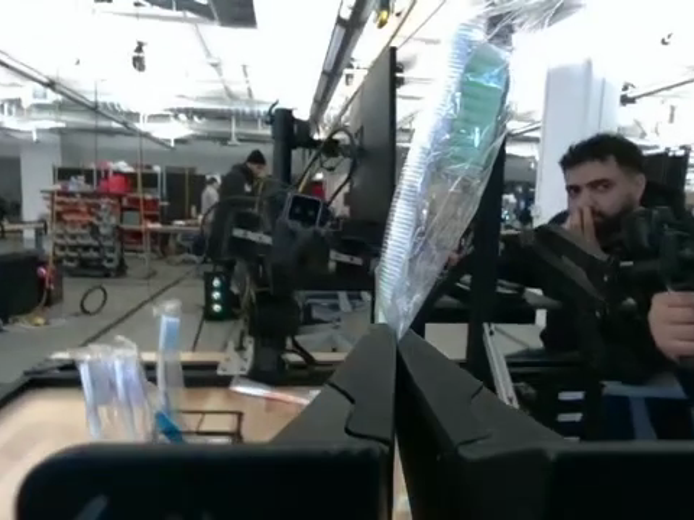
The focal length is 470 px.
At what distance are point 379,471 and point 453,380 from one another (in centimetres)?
4.4

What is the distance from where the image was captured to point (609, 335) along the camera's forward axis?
0.828 metres

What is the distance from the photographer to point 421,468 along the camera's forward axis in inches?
3.08

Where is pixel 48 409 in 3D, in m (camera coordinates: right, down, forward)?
(-0.414, 0.207, 0.641)

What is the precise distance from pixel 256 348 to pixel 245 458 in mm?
759

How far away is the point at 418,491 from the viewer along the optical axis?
80mm

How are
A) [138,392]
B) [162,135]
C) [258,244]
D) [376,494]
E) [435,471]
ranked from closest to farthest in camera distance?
[376,494] → [435,471] → [138,392] → [258,244] → [162,135]

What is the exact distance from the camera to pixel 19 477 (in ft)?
1.613

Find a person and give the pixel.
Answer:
(600, 191)

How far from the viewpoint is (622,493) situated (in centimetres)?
3.6

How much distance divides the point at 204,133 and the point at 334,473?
4.943 metres

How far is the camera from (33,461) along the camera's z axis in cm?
52.0

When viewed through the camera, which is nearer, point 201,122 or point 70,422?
point 70,422

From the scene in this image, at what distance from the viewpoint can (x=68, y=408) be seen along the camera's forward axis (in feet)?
2.132

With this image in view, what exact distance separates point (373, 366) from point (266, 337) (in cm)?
70.0

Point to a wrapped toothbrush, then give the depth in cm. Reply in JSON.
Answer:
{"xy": [438, 159], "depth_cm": 11.9}

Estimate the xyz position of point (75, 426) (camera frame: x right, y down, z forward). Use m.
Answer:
(-0.350, 0.216, 0.599)

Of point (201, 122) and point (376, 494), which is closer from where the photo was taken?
point (376, 494)

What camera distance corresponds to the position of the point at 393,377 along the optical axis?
81 millimetres
